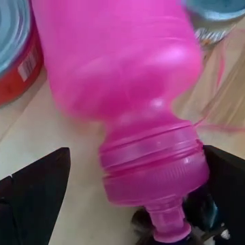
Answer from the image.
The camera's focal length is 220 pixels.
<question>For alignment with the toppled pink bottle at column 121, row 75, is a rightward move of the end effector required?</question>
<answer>no</answer>
